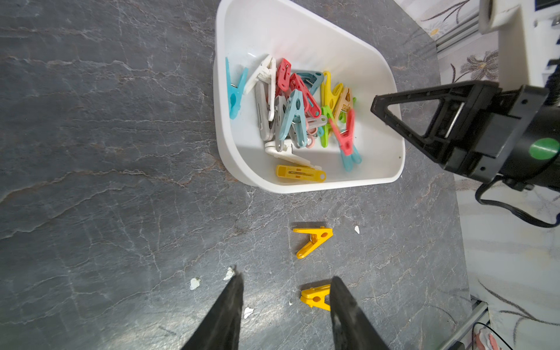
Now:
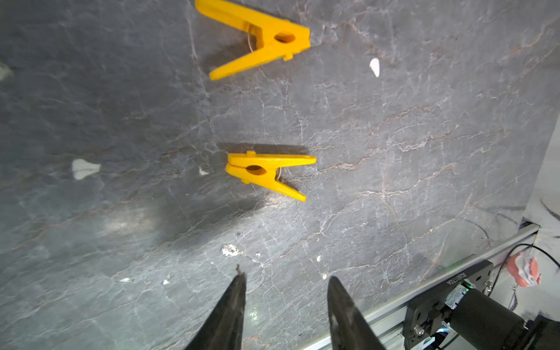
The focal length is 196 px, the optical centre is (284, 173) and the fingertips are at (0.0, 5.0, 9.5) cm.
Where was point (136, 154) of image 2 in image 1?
[266, 300]
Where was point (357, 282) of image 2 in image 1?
out of view
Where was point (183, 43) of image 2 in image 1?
[286, 244]
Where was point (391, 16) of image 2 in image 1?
[359, 206]
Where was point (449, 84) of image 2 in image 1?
[392, 226]
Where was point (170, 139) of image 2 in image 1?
[279, 289]
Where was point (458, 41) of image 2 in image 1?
[390, 205]
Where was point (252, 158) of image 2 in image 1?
[314, 292]
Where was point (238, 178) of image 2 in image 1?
[307, 304]
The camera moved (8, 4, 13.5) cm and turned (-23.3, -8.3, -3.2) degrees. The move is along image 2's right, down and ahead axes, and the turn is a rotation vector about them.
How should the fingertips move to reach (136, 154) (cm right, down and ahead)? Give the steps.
In image 1: (266, 300)
Lens distortion: small
Without the rotation = (266, 300) rotated by (23.3, 8.3, 3.2) degrees = (291, 206)
Disparity in x = 291 - 136 = 155 px
Pixels from centre = 291 - 284 = 7 px
Depth = (focal length · move right - pixels from centre · move ahead) / disparity = (196 · 8 - 7 · 13.5) / 155 = (1568 - 94.5) / 155 = 1473.5 / 155 = 9.5 cm
Right of the camera = (x - centre x) · depth / focal length = (136 - 284) · 9.5 / 196 = -7.2 cm
Down from the camera = (y - centre y) · depth / focal length = (154 - 173) · 9.5 / 196 = -0.9 cm
Offset = (right, down, depth) - fingertips = (-7.2, -0.9, 9.5) - (0.0, 5.0, 9.5) = (-7.2, -5.9, 0.0) cm
Between the fingers? no
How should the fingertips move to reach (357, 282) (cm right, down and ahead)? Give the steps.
In image 1: out of view, so can't triangulate
Depth by eye ≈ 19.4 cm
Right of the camera ≈ 7.2 cm
Down from the camera ≈ 10.1 cm
Offset = (right, down, depth) - fingertips = (7.2, 10.1, 19.4) - (0.0, 5.0, 9.5) = (7.2, 5.1, 9.9) cm
Between the fingers? no
